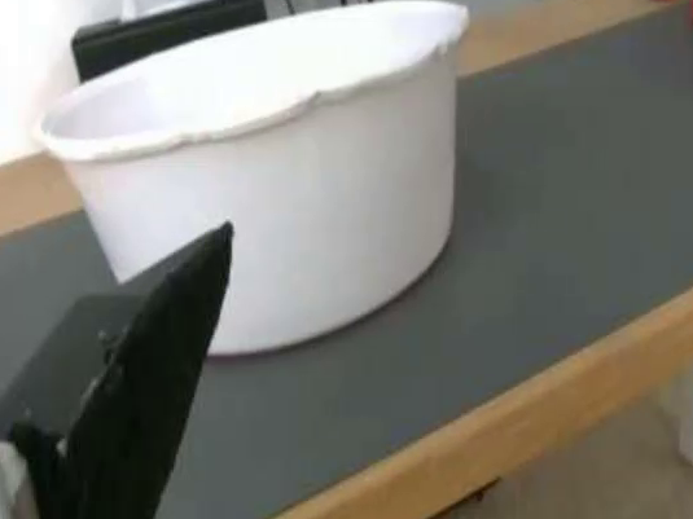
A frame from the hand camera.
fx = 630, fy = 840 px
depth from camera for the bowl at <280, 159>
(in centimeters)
26.3
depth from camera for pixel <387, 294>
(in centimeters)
31.0
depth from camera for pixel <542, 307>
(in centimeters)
28.6
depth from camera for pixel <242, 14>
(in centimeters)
70.0
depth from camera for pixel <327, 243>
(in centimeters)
28.4
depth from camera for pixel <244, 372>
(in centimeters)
30.1
